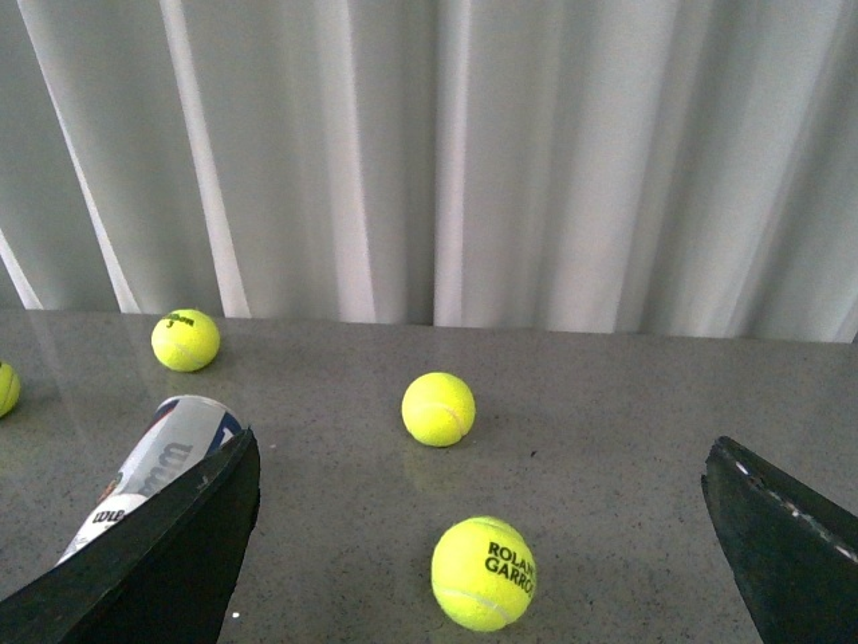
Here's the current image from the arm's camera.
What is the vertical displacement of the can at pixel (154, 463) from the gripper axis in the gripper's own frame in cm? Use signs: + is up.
-19.4
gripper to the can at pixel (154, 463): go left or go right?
left
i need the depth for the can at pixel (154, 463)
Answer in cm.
36.6
